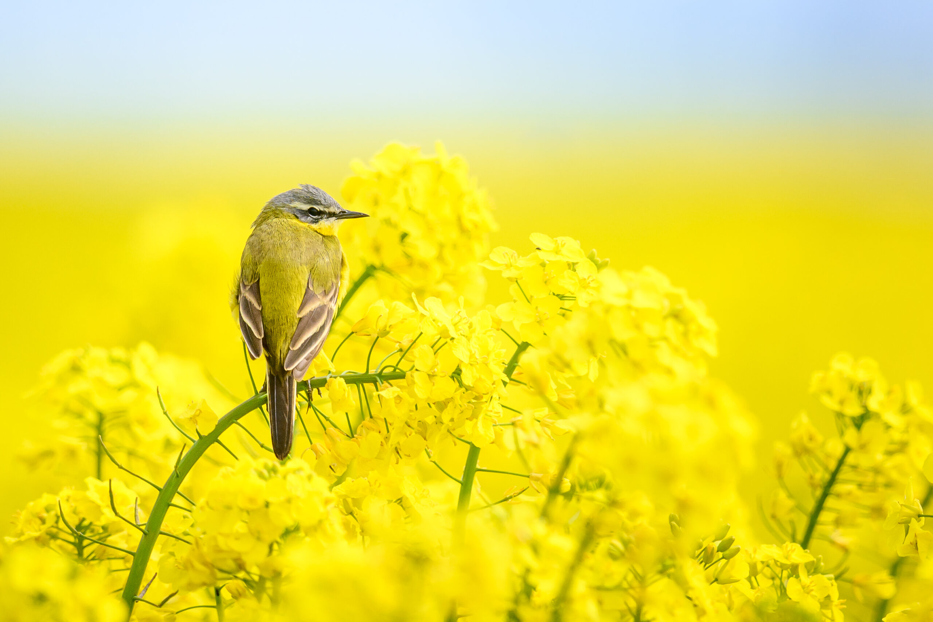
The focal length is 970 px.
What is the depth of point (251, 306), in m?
0.610
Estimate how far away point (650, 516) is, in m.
0.375
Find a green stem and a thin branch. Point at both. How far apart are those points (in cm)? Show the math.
Green stem: pixel (195, 456), depth ≈ 42.5 cm
Thin branch: pixel (823, 499), depth ≈ 51.2 cm
Gap in the image plane ≈ 30.9 cm
Depth gap = 51.2 − 42.5 = 8.7 cm
Total distance = √(gap in the image plane² + depth gap²) = √(30.9² + 8.7²) = 32.1 cm
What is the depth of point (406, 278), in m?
0.580
